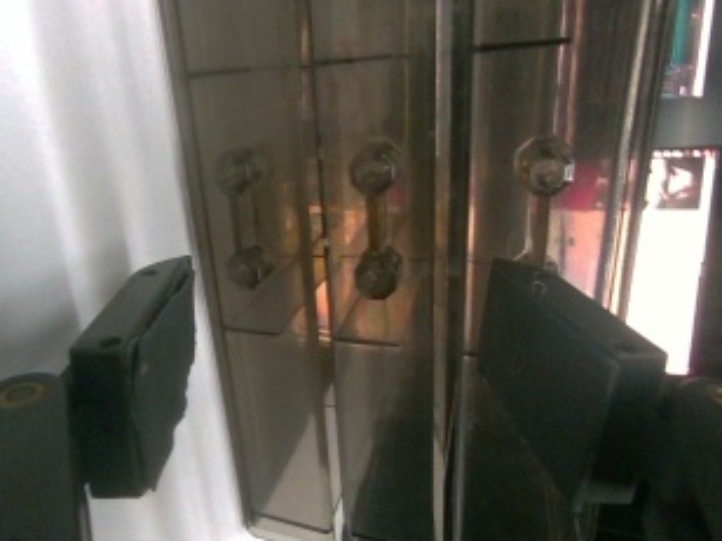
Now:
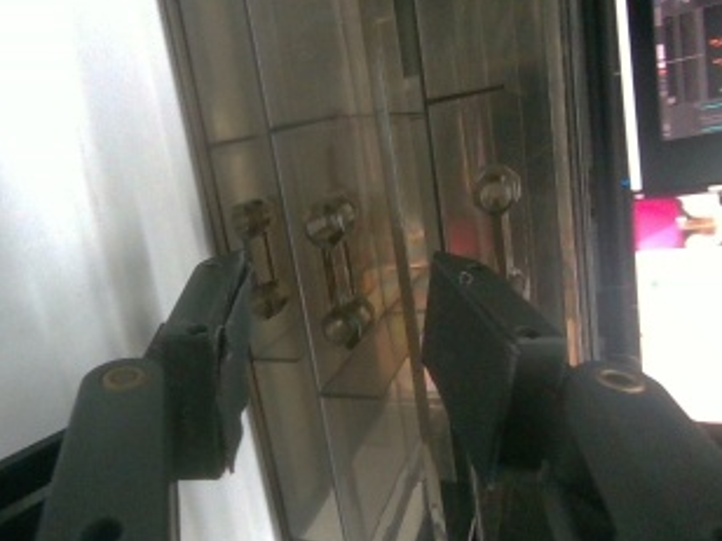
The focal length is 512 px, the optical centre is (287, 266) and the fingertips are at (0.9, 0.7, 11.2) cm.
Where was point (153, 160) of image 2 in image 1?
[124, 91]
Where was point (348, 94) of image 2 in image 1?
[402, 32]
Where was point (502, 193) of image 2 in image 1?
[556, 172]
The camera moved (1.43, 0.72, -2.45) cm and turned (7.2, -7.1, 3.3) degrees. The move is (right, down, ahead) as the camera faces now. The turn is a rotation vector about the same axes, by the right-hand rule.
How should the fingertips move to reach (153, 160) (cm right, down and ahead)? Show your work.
In image 1: (124, 91)
Lens distortion: small
Without the rotation = (124, 91) rotated by (-7.2, 7.1, -3.3) degrees = (188, 172)
Shift in x = 188 - 153 = 35 px
Pixels from centre = 188 - 287 = -99 px
Depth = (focal length * move right - pixels from centre * move ahead) / shift = (512 * 1.43 - (-99) * (-2.45)) / 35 = (732.16 - 242.55) / 35 = 489.61 / 35 = 14.0 cm
Right of the camera = (x - centre x) * depth / focal length = (153 - 287) * 14.0 / 512 = -3.7 cm
Down from the camera = (y - centre y) * depth / focal length = (160 - 266) * 14.0 / 512 = -2.9 cm
Offset = (right, down, depth) - fingertips = (-3.7, -2.9, 14.0) - (0.9, 0.7, 11.2) = (-4.6, -3.6, 2.8) cm
Between the fingers? no
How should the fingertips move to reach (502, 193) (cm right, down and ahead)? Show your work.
In image 1: (556, 172)
Lens distortion: small
Without the rotation = (556, 172) rotated by (-7.2, 7.1, -3.3) degrees = (633, 215)
Shift in x = 633 - 502 = 131 px
Pixels from centre = 633 - 287 = 346 px
Depth = (focal length * move right - pixels from centre * move ahead) / shift = (512 * 1.43 - 346 * (-2.45)) / 131 = (732.16 - (-847.7)) / 131 = 1579.86 / 131 = 12.1 cm
Right of the camera = (x - centre x) * depth / focal length = (502 - 287) * 12.1 / 512 = 5.1 cm
Down from the camera = (y - centre y) * depth / focal length = (193 - 266) * 12.1 / 512 = -1.7 cm
Offset = (right, down, depth) - fingertips = (5.1, -1.7, 12.1) - (0.9, 0.7, 11.2) = (4.2, -2.4, 0.9) cm
Between the fingers? no
